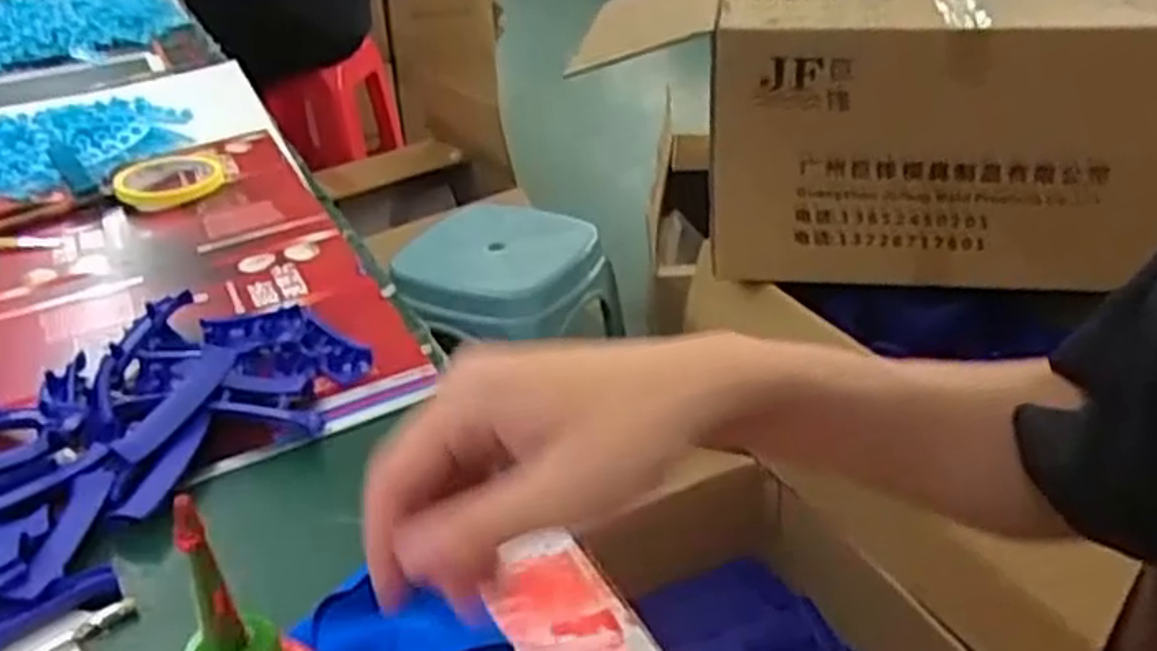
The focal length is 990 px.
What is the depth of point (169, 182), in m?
0.945
